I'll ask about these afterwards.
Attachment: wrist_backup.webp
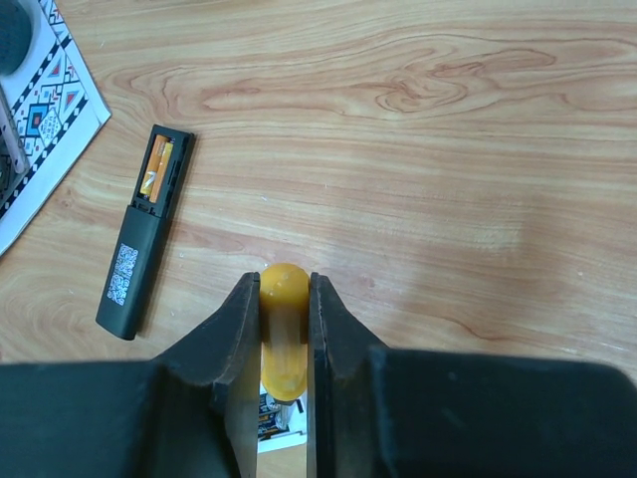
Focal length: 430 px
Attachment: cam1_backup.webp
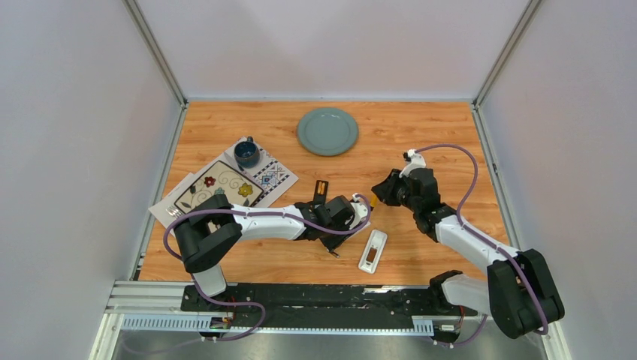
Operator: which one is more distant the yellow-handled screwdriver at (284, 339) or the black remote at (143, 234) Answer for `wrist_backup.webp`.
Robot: the black remote
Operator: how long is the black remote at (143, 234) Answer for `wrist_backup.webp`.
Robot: approximately 5.8 inches
